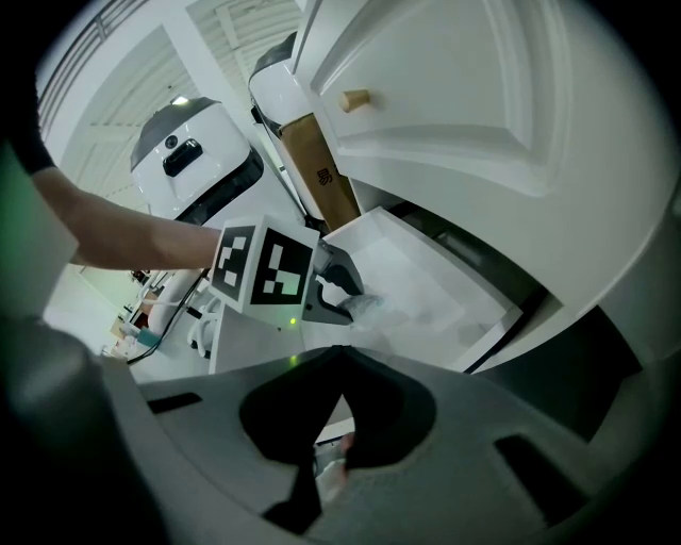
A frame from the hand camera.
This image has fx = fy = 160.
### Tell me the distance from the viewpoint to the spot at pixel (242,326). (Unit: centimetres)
The camera is 18.9cm from the spot at pixel (242,326).

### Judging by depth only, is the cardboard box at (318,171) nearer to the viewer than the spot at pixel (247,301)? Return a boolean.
False

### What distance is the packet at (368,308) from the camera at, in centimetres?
I'd estimate 23.3cm.

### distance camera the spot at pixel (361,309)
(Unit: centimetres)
It's 23.5cm away.

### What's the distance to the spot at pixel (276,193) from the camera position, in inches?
About 28.1in.

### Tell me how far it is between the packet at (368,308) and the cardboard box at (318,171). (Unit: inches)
About 14.9in, straight-line.

